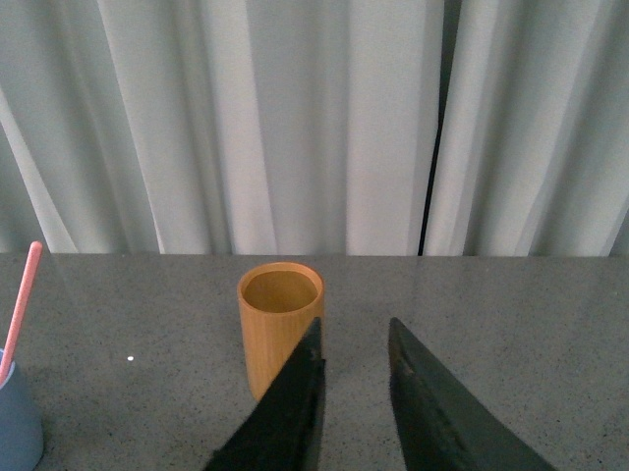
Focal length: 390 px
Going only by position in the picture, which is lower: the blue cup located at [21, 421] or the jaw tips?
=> the blue cup located at [21, 421]
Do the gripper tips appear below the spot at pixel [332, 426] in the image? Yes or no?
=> no
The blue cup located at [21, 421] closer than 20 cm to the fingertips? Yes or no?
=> no
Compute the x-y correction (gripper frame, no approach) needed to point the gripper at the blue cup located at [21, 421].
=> 25.3 cm left and 22.2 cm down
